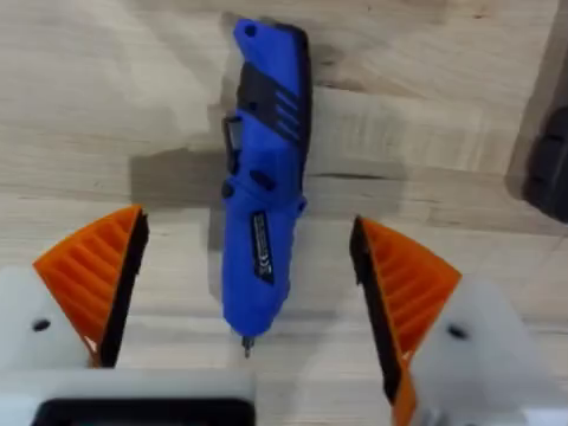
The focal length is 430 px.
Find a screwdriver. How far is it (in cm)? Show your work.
Pixel: (263, 201)
Edges: (224, 186), (302, 188)
Size in the image = √((302 - 224)² + (188 - 186)²) = 78 px
True size ≈ 5.0 cm
Depth = focal length × true size / size in the image = 430 × 5.0 / 78 = 27.6 cm
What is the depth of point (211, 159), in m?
0.300
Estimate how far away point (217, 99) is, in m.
0.289
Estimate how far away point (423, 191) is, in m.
0.329
